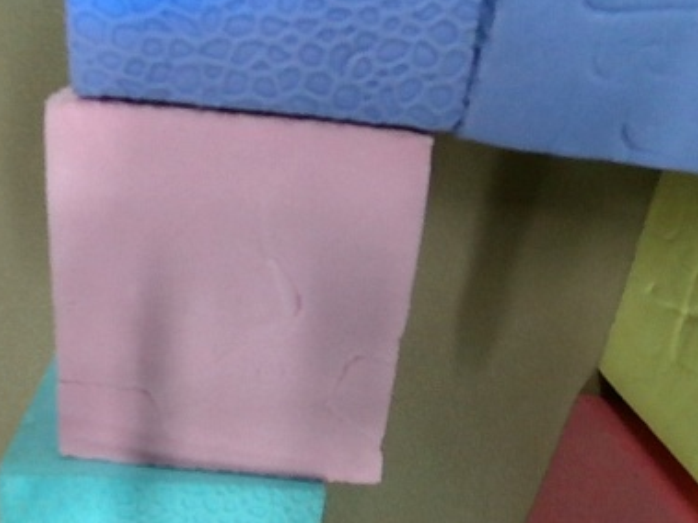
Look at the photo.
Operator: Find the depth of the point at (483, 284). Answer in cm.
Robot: 18.1 cm or so.
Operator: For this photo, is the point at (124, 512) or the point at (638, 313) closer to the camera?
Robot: The point at (124, 512), by the look of it.
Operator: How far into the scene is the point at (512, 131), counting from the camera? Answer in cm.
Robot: It's 11.0 cm away.
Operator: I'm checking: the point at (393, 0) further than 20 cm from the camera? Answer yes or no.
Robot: no
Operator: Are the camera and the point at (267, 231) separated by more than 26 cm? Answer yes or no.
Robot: no
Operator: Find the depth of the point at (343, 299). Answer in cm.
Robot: It's roughly 11.5 cm from the lens.
